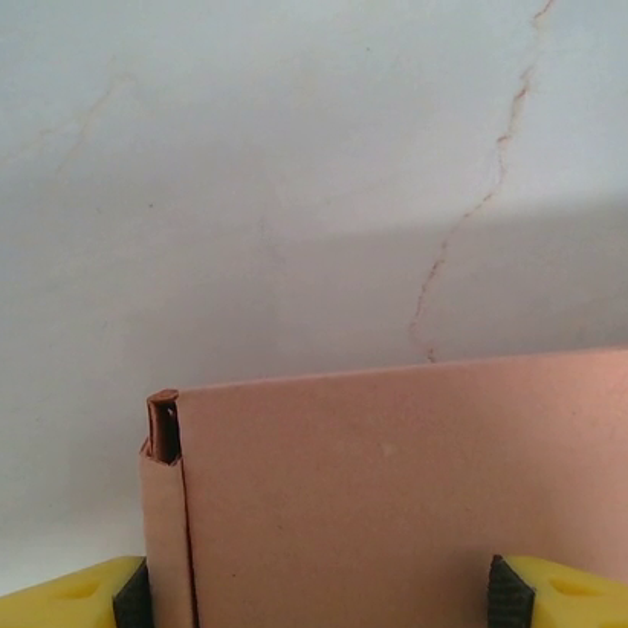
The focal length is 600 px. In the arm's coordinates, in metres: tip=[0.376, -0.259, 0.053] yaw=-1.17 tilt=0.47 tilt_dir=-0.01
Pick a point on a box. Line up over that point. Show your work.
Box: pixel (330, 515)
Spot straight below the gripper: (325, 589)
Offset right in the picture ~ -0.001 m
Offset up in the picture ~ 0.013 m
Picture right, in the arm's axes = (cos(yaw), sin(yaw)) = (cos(-1.17), sin(-1.17)) = (0.390, -0.921)
Picture up, in the arm's axes = (-sin(yaw), cos(yaw)) = (0.921, 0.390)
Move = offset right * picture right + offset up * picture up = -0.001 * (0.390, -0.921) + 0.013 * (0.921, 0.390) = (0.012, 0.006) m
New position = tip + move = (0.376, -0.259) + (0.012, 0.006) = (0.388, -0.253) m
Length of the move = sqrt(0.012**2 + 0.006**2) = 0.013 m
Lined up before moving (within 0.02 m)? 0.013 < 0.02, so yes
